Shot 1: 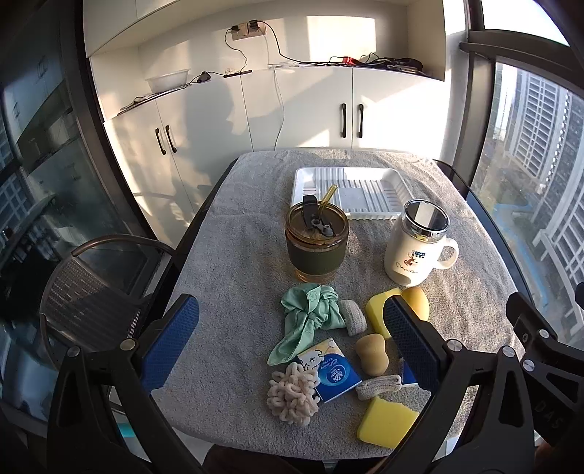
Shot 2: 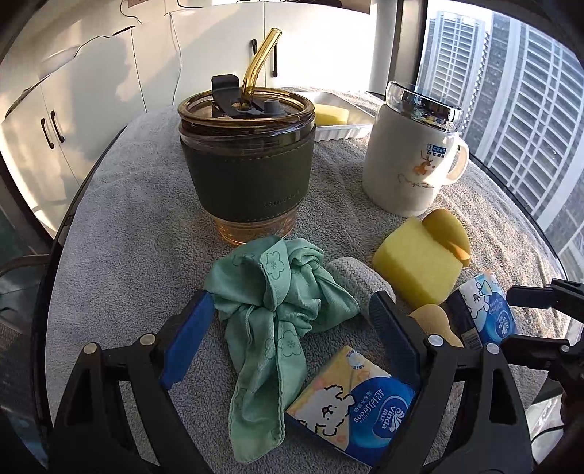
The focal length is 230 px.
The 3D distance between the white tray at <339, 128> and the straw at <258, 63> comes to 7.7in.
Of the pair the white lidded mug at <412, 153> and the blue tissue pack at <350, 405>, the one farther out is the white lidded mug.
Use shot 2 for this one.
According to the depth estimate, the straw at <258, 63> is 4.3in from the camera.
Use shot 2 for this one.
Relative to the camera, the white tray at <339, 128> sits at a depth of 11.0in.
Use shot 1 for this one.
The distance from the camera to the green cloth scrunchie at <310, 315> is 11.4in.
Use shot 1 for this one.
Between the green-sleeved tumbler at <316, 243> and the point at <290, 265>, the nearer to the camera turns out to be the green-sleeved tumbler at <316, 243>.
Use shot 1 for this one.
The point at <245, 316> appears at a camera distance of 12.8in.
